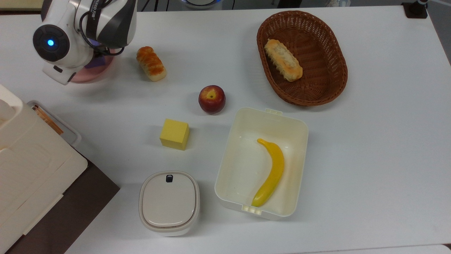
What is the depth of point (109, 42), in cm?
67.8
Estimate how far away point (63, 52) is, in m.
0.62
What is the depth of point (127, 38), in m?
0.69
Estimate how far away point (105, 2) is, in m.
0.66
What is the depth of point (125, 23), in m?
0.66
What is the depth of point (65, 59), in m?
0.63
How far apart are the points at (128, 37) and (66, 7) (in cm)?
12.9
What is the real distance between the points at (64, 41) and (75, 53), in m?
0.04
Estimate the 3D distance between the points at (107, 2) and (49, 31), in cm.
13.1
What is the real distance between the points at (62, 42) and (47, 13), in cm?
8.2
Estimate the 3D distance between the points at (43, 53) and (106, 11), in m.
0.15
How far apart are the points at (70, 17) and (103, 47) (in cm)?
23.8
